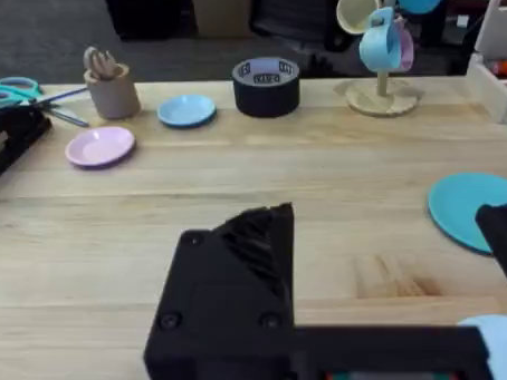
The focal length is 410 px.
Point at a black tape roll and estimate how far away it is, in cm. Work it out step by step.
Pixel: (265, 87)
Endpoints: (233, 87), (299, 87)
Size in the image = 299 − 233 = 66 px
True size ≈ 9.0 cm
Distance from the camera = focal length × true size / size in the image = 410 × 9.0 / 66 = 55.9 cm
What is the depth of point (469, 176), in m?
0.449
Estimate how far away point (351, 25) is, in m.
0.531
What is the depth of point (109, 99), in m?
0.546
